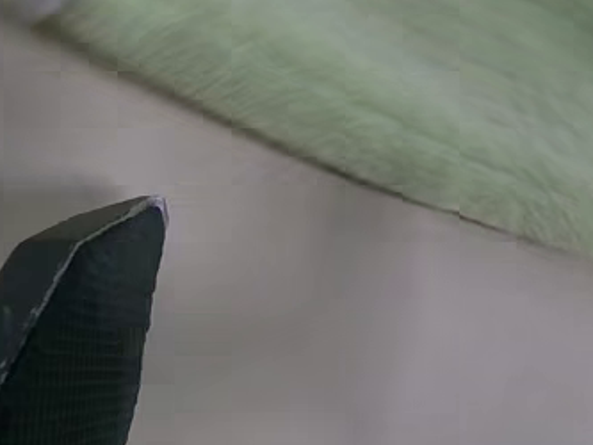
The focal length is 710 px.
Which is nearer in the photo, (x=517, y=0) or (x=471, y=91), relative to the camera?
(x=471, y=91)

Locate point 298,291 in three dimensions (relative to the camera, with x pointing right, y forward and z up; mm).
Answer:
(0, 119, -11)

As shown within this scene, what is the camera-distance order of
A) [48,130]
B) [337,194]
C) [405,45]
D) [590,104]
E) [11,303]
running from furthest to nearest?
[590,104] → [405,45] → [337,194] → [48,130] → [11,303]

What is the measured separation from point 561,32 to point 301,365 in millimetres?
146

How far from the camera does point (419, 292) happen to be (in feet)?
0.433

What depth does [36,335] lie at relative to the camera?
0.065 meters

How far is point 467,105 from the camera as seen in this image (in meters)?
0.161

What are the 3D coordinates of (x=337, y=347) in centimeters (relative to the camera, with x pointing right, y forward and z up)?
(0.7, 11.8, -2.1)

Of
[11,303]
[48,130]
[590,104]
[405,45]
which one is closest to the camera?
[11,303]

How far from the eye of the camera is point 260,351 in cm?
11.1

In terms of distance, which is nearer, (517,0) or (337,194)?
(337,194)

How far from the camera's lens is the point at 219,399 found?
0.104 metres

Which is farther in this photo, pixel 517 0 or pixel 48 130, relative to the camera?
pixel 517 0

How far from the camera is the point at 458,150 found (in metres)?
0.149

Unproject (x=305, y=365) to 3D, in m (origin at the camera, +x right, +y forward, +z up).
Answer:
(0.002, 0.114, -0.023)

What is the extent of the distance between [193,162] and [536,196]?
0.083 metres

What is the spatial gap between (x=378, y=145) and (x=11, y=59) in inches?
2.67

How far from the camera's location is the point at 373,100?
14.1 cm

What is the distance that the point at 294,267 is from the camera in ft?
0.393

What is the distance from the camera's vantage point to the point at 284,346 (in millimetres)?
113

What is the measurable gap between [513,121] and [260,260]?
84 mm

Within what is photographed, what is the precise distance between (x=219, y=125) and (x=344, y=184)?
26 millimetres
